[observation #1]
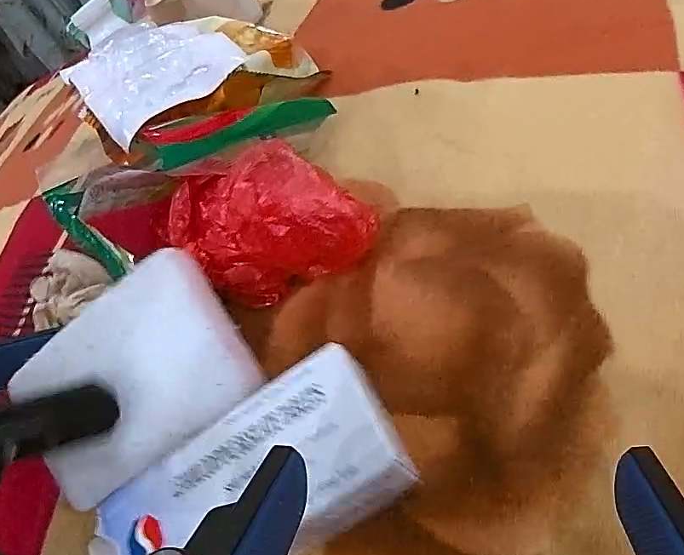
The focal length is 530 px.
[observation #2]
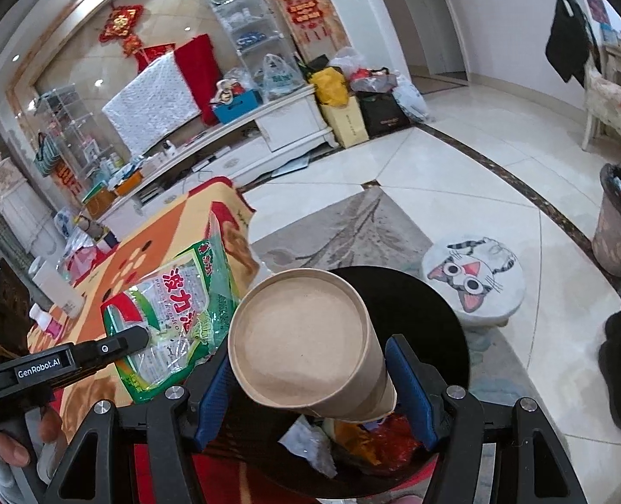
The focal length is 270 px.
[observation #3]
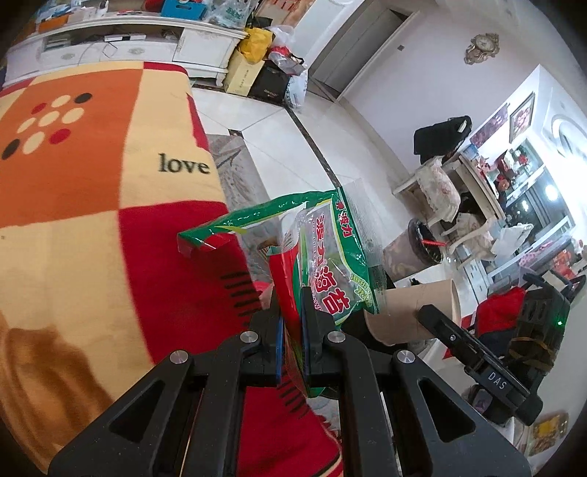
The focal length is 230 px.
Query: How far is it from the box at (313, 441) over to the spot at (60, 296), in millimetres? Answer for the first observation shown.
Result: 140 mm
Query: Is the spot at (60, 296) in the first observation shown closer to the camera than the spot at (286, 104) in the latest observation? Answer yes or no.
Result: yes
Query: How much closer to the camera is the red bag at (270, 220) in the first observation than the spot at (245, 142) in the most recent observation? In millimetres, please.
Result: 963 mm
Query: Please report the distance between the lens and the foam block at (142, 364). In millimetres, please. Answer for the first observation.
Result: 160 mm
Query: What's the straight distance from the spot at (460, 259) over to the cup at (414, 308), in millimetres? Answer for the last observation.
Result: 2837 mm
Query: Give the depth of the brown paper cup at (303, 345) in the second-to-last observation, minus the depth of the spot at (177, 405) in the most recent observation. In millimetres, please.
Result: 41 mm
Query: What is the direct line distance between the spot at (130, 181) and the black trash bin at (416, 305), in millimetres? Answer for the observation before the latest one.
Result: 2030 mm
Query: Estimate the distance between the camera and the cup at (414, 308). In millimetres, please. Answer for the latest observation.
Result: 175 mm
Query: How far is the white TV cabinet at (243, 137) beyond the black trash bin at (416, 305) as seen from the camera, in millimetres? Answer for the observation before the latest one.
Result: 1551 mm
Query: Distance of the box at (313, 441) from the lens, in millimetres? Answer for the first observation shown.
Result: 141 mm
